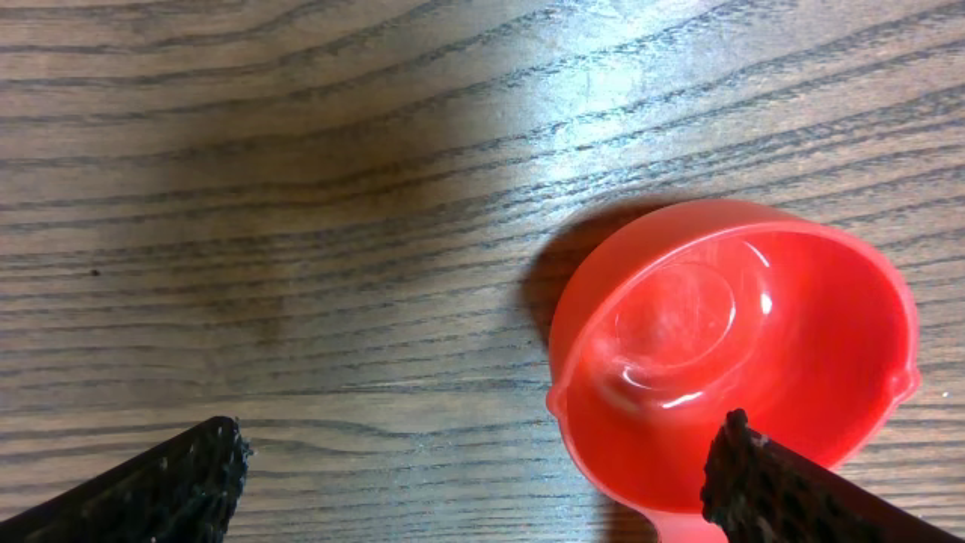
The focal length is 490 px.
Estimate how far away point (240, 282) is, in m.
0.11
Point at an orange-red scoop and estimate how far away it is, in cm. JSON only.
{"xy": [739, 347], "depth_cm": 11.5}
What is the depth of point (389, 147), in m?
0.10
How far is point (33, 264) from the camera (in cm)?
10.9
